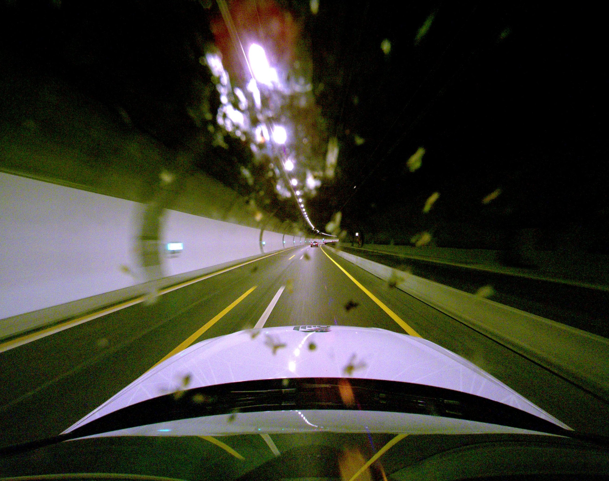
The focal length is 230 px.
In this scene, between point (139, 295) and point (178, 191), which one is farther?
point (178, 191)

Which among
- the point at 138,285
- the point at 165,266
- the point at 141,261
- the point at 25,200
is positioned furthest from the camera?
the point at 165,266

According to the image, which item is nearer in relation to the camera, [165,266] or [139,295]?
[139,295]

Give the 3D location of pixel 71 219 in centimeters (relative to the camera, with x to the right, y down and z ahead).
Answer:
(-650, -52, 624)

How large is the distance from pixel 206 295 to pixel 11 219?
4.41m

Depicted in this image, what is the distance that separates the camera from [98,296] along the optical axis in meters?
6.47

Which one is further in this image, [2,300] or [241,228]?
[241,228]

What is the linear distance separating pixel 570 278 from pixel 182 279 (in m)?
14.3

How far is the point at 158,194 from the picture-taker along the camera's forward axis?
9.21 metres

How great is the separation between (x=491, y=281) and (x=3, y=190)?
1339 cm

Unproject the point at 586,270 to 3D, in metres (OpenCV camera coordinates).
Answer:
(10.08, 1.12, 8.28)

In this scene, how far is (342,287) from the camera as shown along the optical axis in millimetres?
7302

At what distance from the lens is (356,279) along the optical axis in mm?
8900

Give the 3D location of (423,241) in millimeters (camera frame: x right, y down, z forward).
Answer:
(10508, 230, 20781)

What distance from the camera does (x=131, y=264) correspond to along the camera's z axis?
830 cm

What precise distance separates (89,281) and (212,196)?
7.70 m

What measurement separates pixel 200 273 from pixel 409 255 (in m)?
17.0

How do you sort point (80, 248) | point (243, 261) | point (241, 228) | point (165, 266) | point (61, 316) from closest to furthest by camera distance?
1. point (61, 316)
2. point (80, 248)
3. point (165, 266)
4. point (243, 261)
5. point (241, 228)

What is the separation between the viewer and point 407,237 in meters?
24.4

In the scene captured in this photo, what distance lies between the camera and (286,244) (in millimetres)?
53406

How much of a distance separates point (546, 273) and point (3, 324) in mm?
15809

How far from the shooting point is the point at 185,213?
38.2ft

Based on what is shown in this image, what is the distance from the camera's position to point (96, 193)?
677cm
